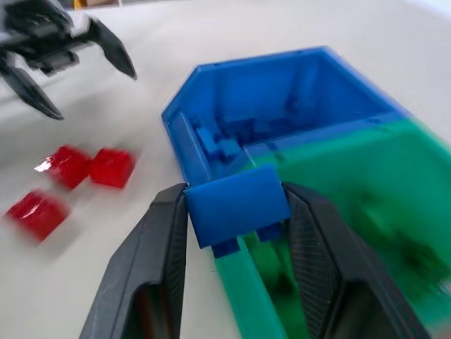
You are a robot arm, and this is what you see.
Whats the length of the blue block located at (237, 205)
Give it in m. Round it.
roughly 0.03 metres
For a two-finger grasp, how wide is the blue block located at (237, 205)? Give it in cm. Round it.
roughly 2 centimetres
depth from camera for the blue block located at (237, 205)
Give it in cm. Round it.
roughly 9 centimetres
